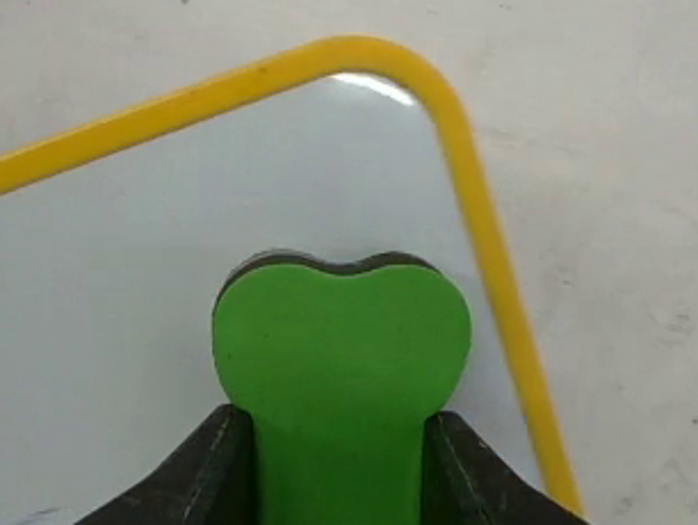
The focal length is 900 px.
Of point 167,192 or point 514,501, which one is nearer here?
point 514,501

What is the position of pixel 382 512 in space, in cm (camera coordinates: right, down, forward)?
(0.5, 3.9, 14.0)

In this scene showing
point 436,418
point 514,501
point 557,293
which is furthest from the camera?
point 557,293

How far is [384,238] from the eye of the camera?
0.146 metres

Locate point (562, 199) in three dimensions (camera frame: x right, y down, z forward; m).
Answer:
(0.069, -0.020, 0.292)

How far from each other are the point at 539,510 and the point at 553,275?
0.194 meters

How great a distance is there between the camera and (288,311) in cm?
13.7

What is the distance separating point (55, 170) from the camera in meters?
0.135

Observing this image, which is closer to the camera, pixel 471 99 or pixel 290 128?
pixel 290 128

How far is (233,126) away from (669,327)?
0.604 feet

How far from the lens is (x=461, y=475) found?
0.349 ft

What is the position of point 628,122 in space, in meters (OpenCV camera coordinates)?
(0.093, -0.046, 0.301)

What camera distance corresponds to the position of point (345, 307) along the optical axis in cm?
13.8

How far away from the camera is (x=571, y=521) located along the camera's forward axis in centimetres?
9.3

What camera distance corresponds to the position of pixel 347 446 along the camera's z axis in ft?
0.456

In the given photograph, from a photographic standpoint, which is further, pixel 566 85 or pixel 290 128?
pixel 566 85

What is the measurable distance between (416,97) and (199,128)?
0.112ft

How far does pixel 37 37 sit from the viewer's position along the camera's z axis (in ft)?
1.057

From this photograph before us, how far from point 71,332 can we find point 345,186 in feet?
0.160

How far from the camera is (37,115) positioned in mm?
310

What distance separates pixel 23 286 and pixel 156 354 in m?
0.023

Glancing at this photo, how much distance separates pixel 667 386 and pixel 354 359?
162 mm

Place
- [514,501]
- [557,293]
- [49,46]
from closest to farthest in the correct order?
[514,501] → [557,293] → [49,46]
